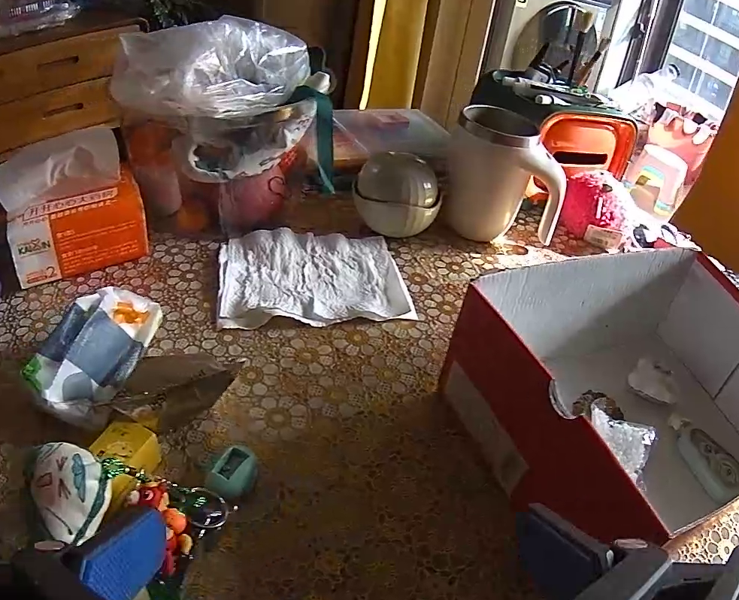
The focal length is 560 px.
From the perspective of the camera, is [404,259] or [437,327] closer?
[437,327]

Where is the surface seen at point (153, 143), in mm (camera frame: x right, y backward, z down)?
(-204, -502, -155)

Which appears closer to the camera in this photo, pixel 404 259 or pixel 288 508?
pixel 288 508

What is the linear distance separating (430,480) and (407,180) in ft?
0.983

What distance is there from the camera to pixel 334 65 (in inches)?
66.91

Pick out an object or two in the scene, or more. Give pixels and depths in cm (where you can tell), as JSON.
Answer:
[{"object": "plastic-covered tub", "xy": [228, 123], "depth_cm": 47.8}, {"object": "cream mug", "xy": [495, 183], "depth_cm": 56.5}, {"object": "yellow packet", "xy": [126, 446]}, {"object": "red cardboard box", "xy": [498, 394], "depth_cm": 35.8}, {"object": "teal holder", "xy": [231, 469], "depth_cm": 34.0}, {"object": "orange tissue box", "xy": [77, 236], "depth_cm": 45.7}]

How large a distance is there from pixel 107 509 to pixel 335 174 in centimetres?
47.4

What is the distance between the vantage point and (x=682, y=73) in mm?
2483

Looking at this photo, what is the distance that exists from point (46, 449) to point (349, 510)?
0.632ft

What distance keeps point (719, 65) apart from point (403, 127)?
8.466ft

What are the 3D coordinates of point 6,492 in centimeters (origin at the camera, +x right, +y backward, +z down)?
(-24.7, -30.8, 12.4)

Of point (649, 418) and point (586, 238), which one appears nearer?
point (649, 418)

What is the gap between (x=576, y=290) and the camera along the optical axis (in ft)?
1.433

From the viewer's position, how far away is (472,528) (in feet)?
1.135

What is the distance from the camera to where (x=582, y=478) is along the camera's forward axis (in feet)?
0.958

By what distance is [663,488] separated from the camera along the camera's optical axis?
386mm

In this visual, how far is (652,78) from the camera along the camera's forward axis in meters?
2.457

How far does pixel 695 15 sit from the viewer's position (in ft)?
7.528
